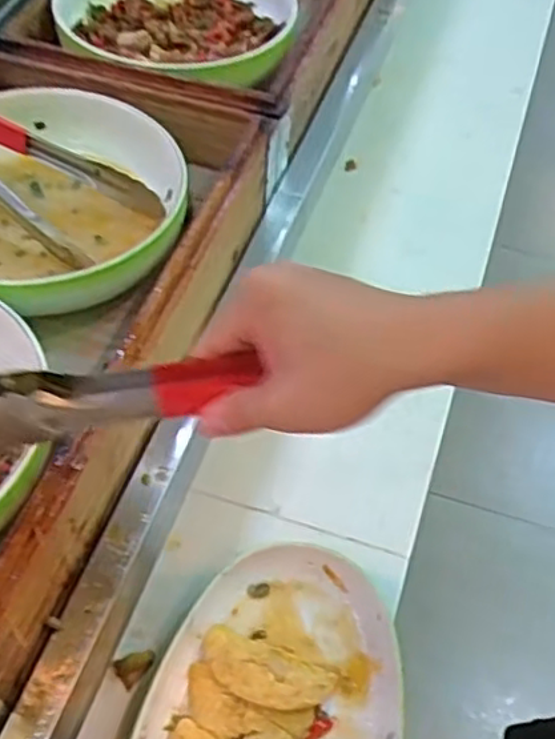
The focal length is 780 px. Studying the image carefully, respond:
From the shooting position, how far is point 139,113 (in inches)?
27.68

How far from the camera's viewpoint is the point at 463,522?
1527 mm

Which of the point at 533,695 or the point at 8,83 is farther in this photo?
the point at 533,695

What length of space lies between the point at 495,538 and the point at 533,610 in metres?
0.153

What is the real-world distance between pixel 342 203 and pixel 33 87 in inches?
14.12

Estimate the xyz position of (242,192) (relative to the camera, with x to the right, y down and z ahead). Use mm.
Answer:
(-30, -149, 686)

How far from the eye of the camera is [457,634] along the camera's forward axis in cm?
141.3

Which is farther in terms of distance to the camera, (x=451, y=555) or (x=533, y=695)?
(x=451, y=555)

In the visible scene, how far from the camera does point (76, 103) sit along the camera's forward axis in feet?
2.334

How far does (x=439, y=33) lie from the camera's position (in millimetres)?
1258

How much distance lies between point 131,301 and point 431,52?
805mm

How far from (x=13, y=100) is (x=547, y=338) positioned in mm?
556

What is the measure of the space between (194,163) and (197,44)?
0.575 feet

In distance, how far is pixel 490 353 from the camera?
1.152 ft

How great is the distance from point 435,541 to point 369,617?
93.6 centimetres

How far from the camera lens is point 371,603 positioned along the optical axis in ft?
2.037

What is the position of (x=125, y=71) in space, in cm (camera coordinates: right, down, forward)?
(-13.8, -26.7, 73.9)

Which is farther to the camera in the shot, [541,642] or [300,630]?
[541,642]

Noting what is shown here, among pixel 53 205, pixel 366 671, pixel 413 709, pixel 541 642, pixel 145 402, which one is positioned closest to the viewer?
pixel 145 402

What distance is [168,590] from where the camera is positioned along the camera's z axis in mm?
642

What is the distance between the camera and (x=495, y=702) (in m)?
1.305

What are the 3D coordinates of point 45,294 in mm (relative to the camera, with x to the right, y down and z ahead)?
(-170, -53, 577)

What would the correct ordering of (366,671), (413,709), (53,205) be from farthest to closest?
1. (413,709)
2. (53,205)
3. (366,671)
